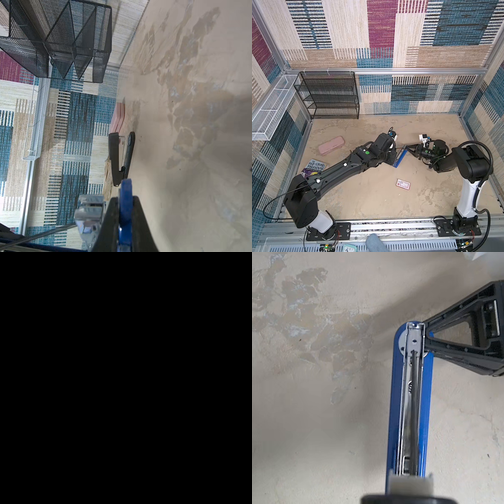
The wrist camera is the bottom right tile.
depth reading for the spot at x=374, y=357: 305 mm
distance from the spot at x=484, y=366 to the spot at x=281, y=375: 215 mm
foreground pick, the spot at x=484, y=366 vs the spot at x=281, y=375: The spot at x=484, y=366
the spot at x=334, y=402 depth: 285 mm
the spot at x=410, y=366 depth estimate: 203 mm
the spot at x=437, y=403 observed depth: 290 mm
depth to the spot at x=296, y=353: 301 mm
